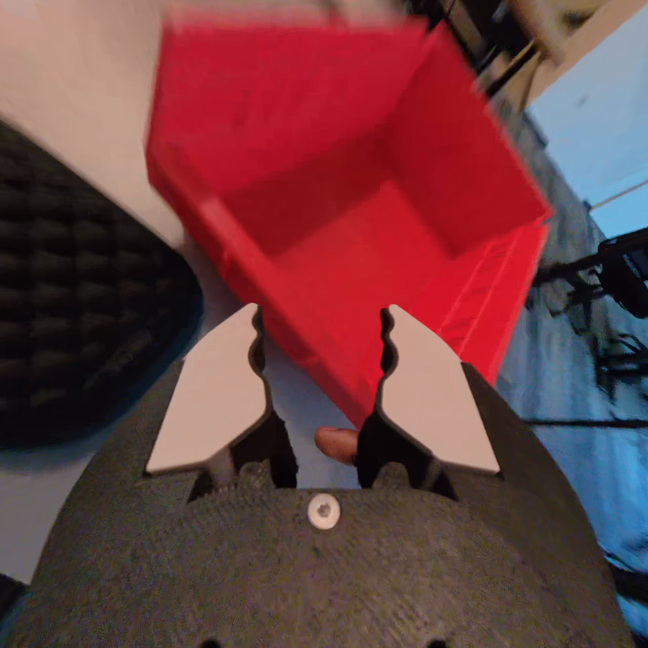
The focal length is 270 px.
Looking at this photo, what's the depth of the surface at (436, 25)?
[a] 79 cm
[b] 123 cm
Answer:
b
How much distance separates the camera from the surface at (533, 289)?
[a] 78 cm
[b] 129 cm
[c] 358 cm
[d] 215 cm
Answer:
d
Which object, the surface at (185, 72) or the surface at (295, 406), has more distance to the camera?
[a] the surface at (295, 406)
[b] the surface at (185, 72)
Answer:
a
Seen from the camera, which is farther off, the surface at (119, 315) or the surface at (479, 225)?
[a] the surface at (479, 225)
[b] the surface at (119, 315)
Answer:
a
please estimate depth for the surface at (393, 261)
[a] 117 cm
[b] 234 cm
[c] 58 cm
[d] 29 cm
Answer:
d
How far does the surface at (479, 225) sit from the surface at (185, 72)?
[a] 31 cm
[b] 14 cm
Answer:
a
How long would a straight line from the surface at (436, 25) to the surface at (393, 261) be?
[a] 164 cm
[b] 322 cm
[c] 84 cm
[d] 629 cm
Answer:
a
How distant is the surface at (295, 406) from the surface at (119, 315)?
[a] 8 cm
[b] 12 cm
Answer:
b
